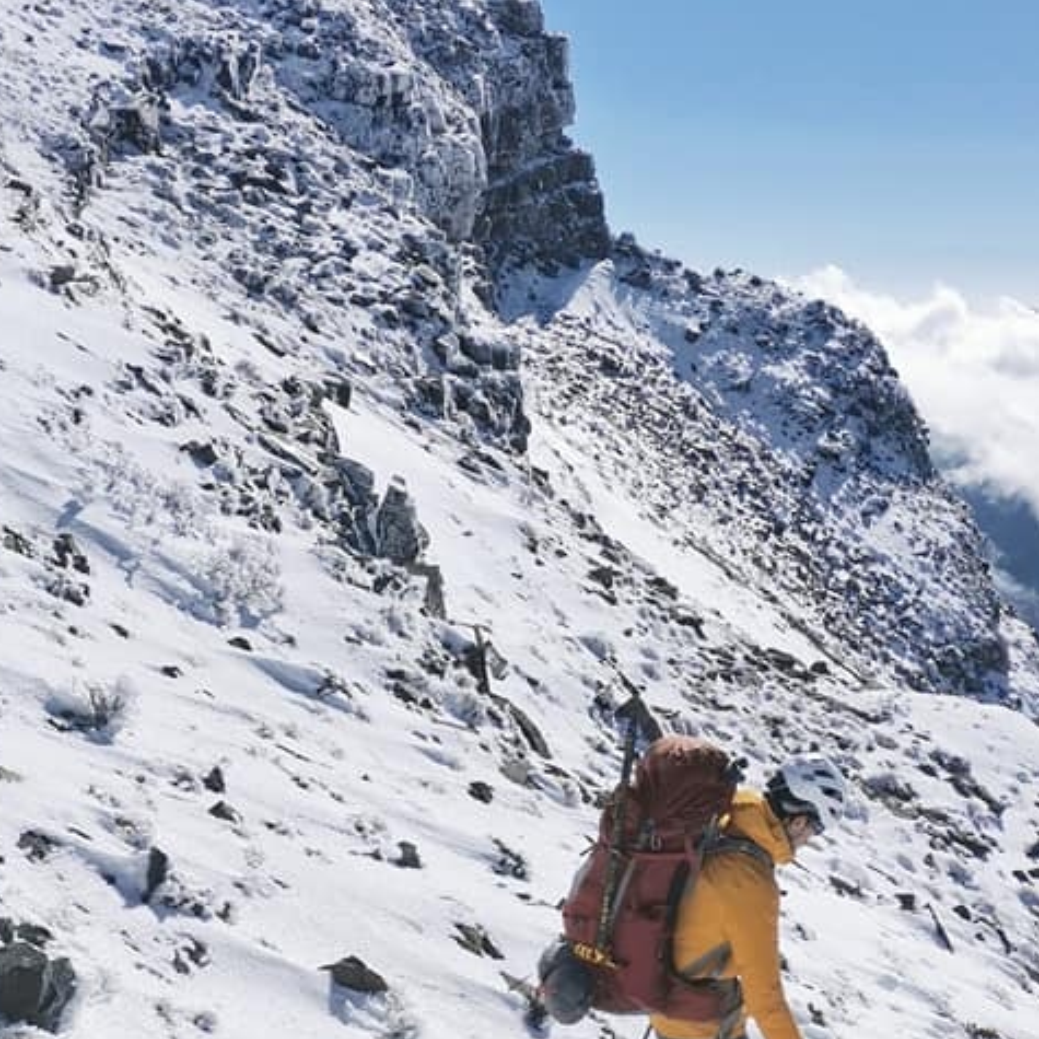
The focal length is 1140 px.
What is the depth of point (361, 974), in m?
5.82
